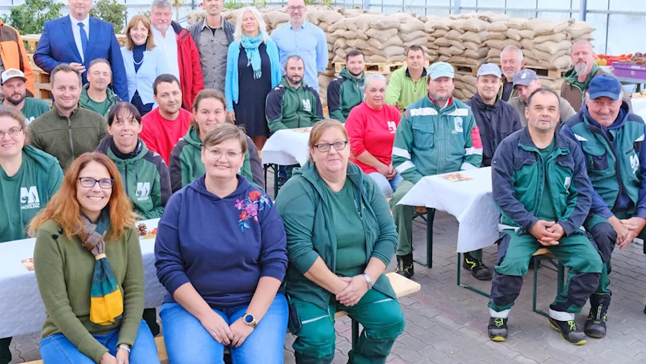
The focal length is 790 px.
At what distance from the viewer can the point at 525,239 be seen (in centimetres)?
481

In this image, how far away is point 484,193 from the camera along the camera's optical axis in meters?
5.15

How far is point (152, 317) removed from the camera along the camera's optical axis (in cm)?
424

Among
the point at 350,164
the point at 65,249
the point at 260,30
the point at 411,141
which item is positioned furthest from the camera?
the point at 260,30

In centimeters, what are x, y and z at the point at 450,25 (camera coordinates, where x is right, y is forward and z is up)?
(188, 1159, 230)

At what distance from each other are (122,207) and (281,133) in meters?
4.05

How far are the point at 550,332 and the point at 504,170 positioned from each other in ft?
3.45

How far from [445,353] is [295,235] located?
1365mm

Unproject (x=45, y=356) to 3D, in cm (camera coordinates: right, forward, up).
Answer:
(-116, 332, -73)

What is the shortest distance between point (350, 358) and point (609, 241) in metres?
1.96

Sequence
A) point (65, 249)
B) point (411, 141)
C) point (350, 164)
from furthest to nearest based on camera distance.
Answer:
point (411, 141)
point (350, 164)
point (65, 249)

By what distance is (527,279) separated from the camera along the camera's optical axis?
19.0ft

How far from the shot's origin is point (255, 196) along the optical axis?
3.75m

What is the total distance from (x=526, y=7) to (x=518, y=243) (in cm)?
1401

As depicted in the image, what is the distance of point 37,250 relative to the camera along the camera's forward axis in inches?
129

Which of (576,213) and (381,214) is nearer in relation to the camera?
(381,214)

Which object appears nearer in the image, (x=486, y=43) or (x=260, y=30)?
(x=260, y=30)

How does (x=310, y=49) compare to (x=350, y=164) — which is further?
(x=310, y=49)

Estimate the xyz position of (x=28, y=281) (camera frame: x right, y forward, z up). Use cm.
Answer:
(-133, 358, -45)

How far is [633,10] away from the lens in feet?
50.0

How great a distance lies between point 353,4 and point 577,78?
59.1ft

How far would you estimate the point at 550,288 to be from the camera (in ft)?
18.6

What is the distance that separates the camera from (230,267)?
12.0 feet
